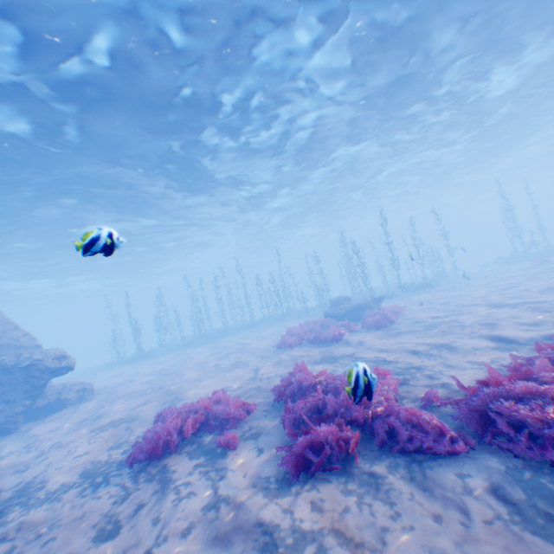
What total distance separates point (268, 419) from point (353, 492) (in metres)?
3.07

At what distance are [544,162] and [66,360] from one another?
64.3m

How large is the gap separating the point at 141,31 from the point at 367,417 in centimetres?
1350

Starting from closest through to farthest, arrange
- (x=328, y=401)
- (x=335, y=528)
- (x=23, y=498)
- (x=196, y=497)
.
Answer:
(x=335, y=528) < (x=196, y=497) < (x=328, y=401) < (x=23, y=498)

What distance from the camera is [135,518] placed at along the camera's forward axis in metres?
4.10

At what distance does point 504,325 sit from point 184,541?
9.88m

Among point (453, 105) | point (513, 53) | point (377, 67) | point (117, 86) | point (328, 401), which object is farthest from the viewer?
point (453, 105)

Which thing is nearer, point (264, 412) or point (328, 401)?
point (328, 401)

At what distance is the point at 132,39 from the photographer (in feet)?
32.1

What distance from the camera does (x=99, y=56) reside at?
10086 mm

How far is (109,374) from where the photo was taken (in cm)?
2261

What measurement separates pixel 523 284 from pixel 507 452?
15442mm

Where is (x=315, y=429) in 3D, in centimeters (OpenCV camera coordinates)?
(64, 255, 462)

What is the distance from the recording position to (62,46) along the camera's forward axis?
31.0 ft

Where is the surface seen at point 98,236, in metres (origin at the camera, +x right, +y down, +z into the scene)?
(-2.03, -0.46, 3.15)

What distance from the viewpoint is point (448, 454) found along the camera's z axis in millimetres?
3727

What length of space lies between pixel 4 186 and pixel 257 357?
17493 millimetres

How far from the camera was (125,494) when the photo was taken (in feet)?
15.7

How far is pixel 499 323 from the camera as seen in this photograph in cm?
901

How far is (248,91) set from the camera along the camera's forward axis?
13.6 meters

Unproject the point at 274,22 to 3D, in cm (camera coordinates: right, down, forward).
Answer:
(-8, -965, 1048)

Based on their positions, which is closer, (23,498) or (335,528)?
(335,528)

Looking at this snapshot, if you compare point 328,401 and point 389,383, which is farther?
point 389,383
